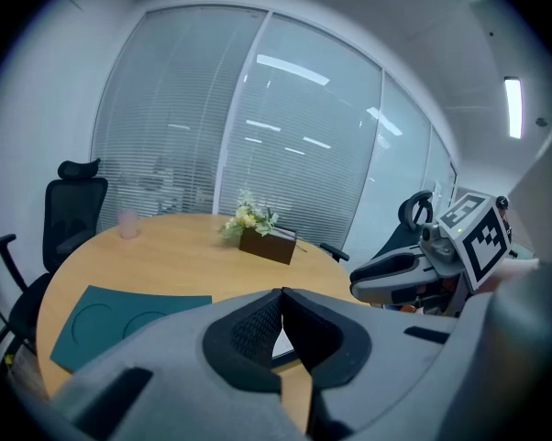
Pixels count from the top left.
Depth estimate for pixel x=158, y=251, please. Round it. Around 0.36 m.
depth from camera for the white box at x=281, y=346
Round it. Around 0.19 m.
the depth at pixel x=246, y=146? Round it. Around 0.77 m.
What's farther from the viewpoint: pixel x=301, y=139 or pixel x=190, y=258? Pixel x=301, y=139.
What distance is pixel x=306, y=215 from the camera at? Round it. Around 1.00 m.
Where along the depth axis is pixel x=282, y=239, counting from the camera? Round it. Around 0.47 m.
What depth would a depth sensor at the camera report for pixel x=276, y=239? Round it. Around 0.48 m.
